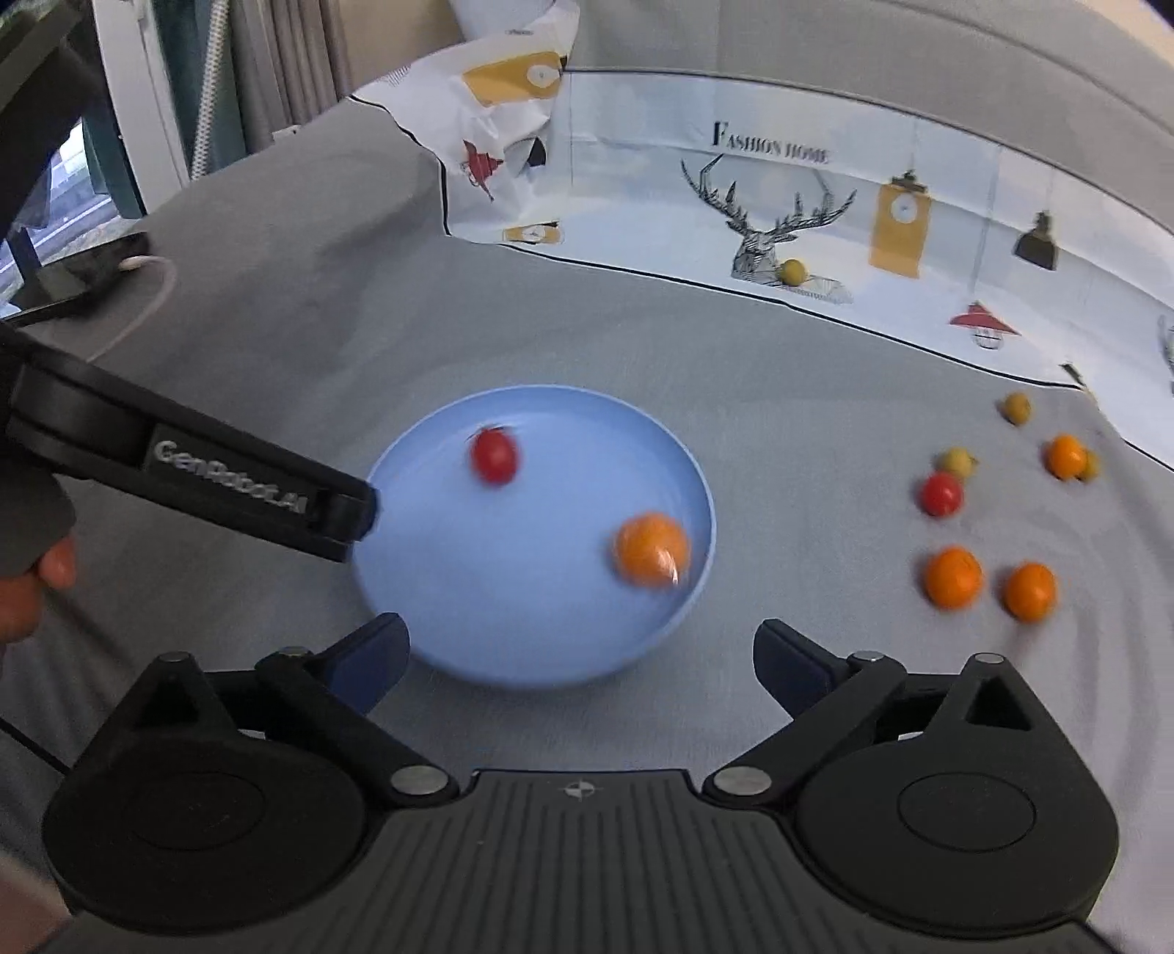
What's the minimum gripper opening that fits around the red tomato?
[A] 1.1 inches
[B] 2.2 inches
A
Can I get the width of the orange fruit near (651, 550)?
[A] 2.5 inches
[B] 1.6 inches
B
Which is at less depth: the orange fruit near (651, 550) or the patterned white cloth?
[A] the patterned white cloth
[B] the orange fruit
B
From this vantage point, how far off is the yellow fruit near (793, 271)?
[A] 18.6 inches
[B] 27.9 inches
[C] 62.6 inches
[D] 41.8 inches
A
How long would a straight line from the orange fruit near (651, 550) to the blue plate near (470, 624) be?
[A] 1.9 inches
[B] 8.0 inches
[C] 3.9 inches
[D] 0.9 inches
C
